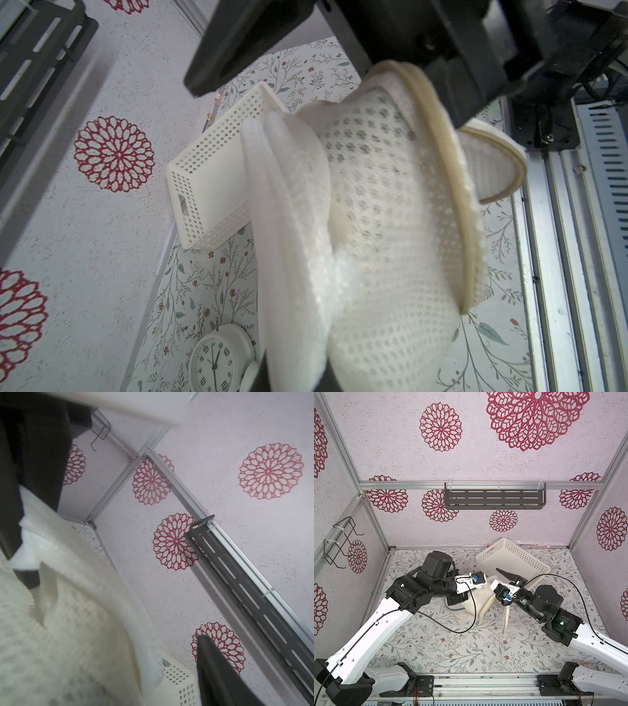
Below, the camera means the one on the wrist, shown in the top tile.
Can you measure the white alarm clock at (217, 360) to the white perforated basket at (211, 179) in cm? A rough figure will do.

39 centimeters

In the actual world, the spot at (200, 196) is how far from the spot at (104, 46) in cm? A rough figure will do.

37 centimeters

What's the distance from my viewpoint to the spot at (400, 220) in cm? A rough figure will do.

8 centimeters

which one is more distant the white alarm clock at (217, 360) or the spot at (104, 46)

the spot at (104, 46)

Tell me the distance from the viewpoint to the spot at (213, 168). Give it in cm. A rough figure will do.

61 centimeters

